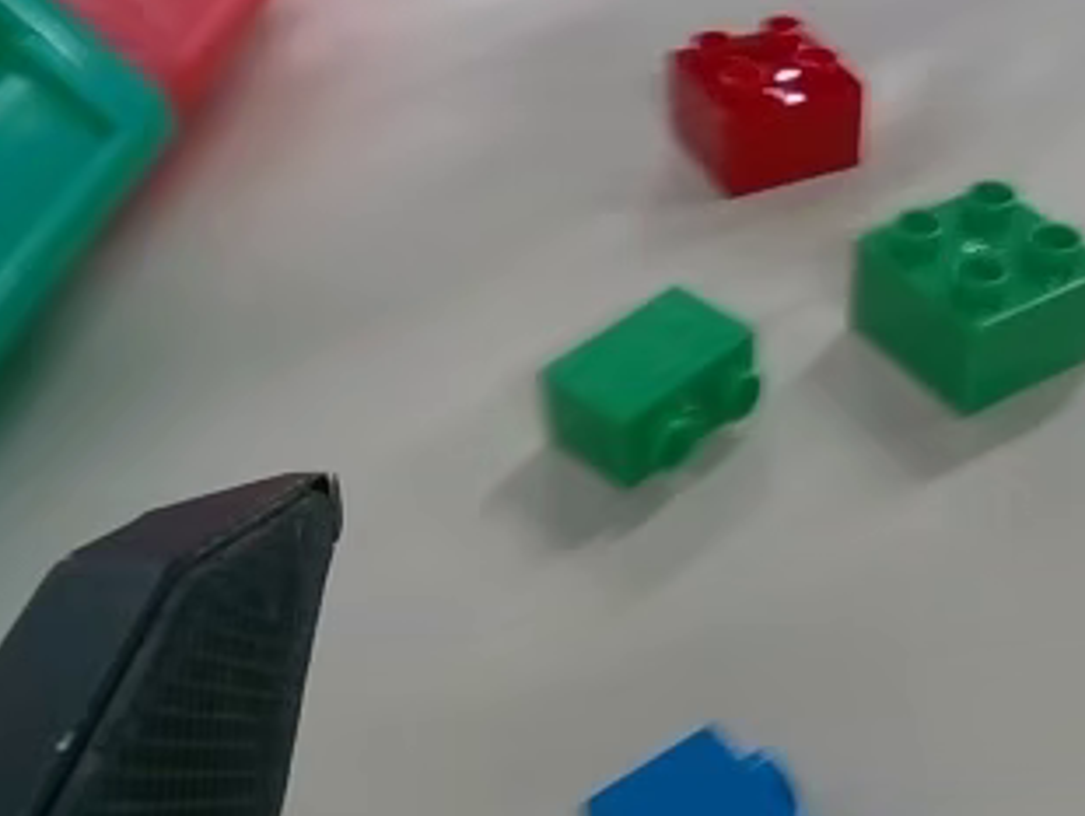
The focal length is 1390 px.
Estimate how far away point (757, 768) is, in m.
0.164
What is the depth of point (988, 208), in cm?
23.8
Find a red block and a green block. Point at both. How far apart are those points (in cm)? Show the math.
Red block: at (768, 106), depth ≈ 27.3 cm
Green block: at (978, 288), depth ≈ 22.0 cm
Difference in the image plane ≈ 5.2 cm
Depth difference = 27.3 − 22.0 = 5.3 cm
Straight-line distance = √(difference in the image plane² + depth difference²) = √(5.2² + 5.3²) = 7.4 cm
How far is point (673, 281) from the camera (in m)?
0.255
